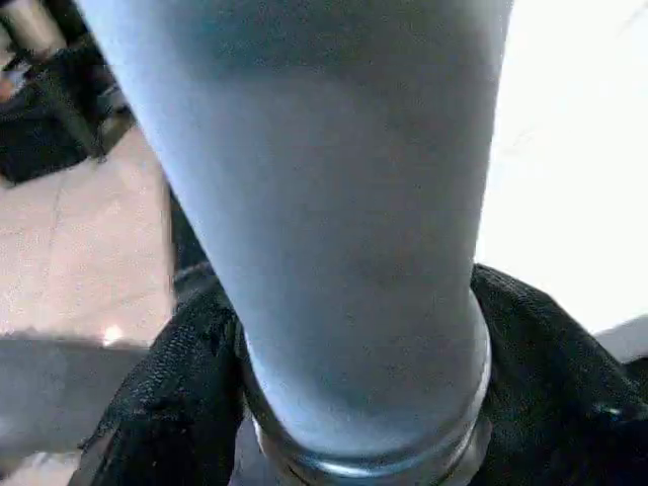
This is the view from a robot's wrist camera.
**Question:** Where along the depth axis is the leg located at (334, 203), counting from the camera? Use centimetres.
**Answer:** 4.7

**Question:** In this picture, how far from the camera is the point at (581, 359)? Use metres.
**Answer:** 0.063

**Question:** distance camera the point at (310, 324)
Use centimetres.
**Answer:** 5.9

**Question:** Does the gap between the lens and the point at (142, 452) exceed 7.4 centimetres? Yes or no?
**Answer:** no

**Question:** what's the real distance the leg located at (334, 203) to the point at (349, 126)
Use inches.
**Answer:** 0.4

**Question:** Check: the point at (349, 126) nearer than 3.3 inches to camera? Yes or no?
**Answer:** yes

